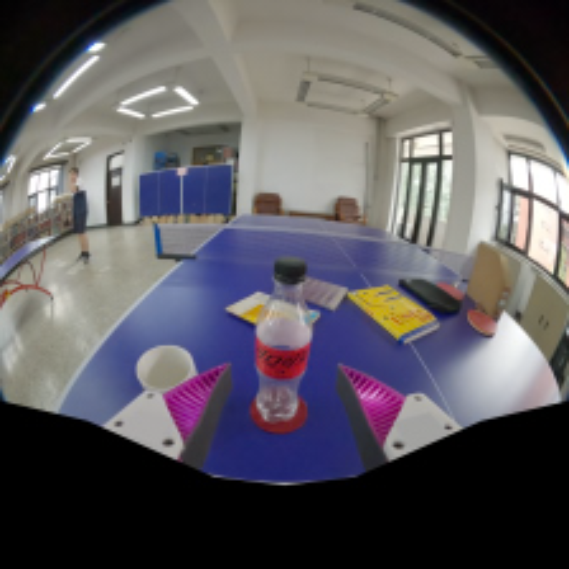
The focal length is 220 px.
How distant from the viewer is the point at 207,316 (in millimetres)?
537

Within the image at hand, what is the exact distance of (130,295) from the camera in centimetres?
197.7

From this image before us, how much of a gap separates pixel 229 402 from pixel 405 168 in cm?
615.0

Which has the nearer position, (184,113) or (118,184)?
(184,113)

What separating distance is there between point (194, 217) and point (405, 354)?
20.394 ft

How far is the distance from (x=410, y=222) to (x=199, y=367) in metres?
5.521

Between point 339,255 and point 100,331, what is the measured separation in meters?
1.966

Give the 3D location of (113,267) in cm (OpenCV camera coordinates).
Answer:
(-258.3, -23.8, 258.0)

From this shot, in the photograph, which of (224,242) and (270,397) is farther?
(224,242)

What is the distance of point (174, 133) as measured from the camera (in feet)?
20.550

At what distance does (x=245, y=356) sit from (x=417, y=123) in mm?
5461

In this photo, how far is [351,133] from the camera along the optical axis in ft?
16.149

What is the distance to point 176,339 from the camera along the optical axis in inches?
17.29

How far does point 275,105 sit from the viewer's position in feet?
14.927

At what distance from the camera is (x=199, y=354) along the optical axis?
1.342 feet

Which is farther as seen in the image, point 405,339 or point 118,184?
point 118,184

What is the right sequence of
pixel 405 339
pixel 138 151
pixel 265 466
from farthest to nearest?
pixel 138 151 > pixel 405 339 > pixel 265 466

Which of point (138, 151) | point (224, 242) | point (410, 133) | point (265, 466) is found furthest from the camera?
point (138, 151)

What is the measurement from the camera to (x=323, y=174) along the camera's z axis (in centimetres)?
546.5

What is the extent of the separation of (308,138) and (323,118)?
2.634ft

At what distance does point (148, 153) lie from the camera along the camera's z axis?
5349 mm

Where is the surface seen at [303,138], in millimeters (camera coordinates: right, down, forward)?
(503, -3903, 5028)

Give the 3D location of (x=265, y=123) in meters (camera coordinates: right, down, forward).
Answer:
(-0.522, -4.331, 4.818)
